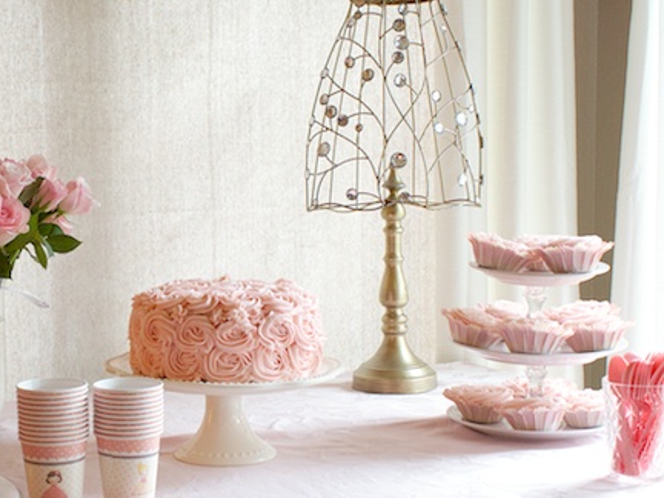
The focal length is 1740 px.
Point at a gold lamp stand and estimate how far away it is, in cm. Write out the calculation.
Position in the image: (394, 322)
Endpoints: (392, 168), (394, 392)
Apparent size = √((394 - 392)² + (392 - 168)²) = 224 px
True size ≈ 32.0 cm
Depth = focal length · true size / apparent size = 1740 · 32.0 / 224 = 248.6 cm
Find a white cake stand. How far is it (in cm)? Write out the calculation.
Position in the image: (225, 415)
Endpoints: (111, 372), (338, 372)
Apparent size = 338 - 111 = 227 px
True size ≈ 27.1 cm
Depth = focal length · true size / apparent size = 1740 · 27.1 / 227 = 207.7 cm
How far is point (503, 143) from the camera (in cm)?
280.8
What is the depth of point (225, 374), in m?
1.998
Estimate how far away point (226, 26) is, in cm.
272.4
